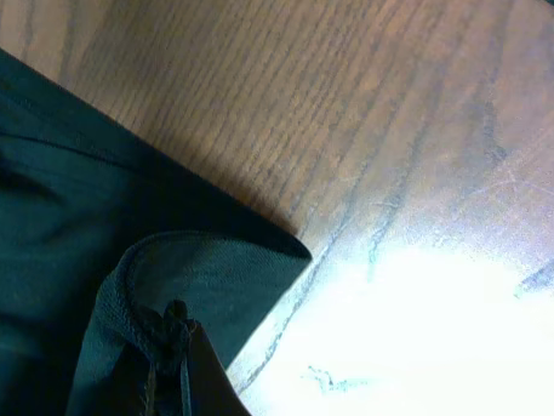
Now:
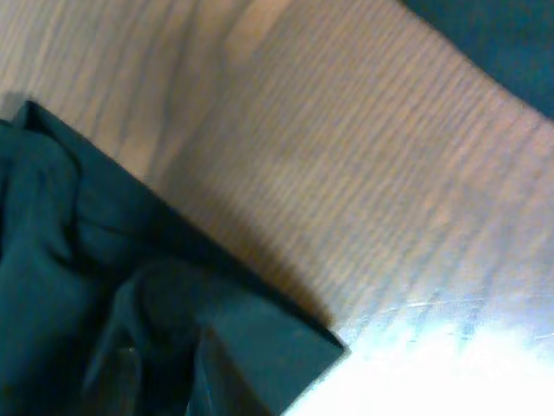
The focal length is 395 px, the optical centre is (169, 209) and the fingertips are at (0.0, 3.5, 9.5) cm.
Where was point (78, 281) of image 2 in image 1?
[4, 199]
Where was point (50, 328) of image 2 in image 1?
out of view
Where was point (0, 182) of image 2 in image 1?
out of view
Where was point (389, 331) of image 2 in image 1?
[322, 211]
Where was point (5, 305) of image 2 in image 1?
out of view
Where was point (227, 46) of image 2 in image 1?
out of view
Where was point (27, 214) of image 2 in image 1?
out of view
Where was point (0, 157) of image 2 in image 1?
out of view
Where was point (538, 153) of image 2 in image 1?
out of view
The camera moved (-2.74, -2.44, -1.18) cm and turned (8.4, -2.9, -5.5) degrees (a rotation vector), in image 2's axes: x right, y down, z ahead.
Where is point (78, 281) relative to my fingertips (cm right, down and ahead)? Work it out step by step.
Match in image 1: (4, 199)
Lens distortion: small
Corrected for the turn = (4, 199) rotated by (-8.4, 2.9, 5.5) degrees = (25, 242)
Disparity in x = 25 − 78 = -53 px
Pixels from centre = 25 − 169 = -144 px
Depth = (focal length × move right − pixels from centre × move ahead) ÷ disparity = (395 × (-2.74) − (-144) × (-1.18)) ÷ (-53) = (-1082.3 − 169.92) ÷ (-53) = -1252.22 ÷ (-53) = 23.6 cm
Right of the camera = (x − centre x) × depth ÷ focal length = (78 − 169) × 23.6 ÷ 395 = -5.4 cm
Down from the camera = (y − centre y) × depth ÷ focal length = (281 − 209) × 23.6 ÷ 395 = 4.3 cm
Offset = (right, down, depth) − fingertips = (-5.4, 4.3, 23.6) − (0.0, 3.5, 9.5) = (-5.4, 0.8, 14.1) cm
Would the fingertips close on that exact spot? no
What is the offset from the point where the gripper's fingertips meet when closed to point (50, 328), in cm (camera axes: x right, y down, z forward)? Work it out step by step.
Match in image 1: out of view, so can't triangulate
Depth by eye ≈ 23.4 cm
Right of the camera = (x − centre x) × depth ÷ focal length = (50 − 169) × 23.4 ÷ 395 = -7.0 cm
Down from the camera = (y − centre y) × depth ÷ focal length = (328 − 209) × 23.4 ÷ 395 = 7.0 cm
Offset = (right, down, depth) − fingertips = (-7.0, 7.0, 23.4) − (0.0, 3.5, 9.5) = (-7.0, 3.5, 13.9) cm
Would the fingertips close on that exact spot? no
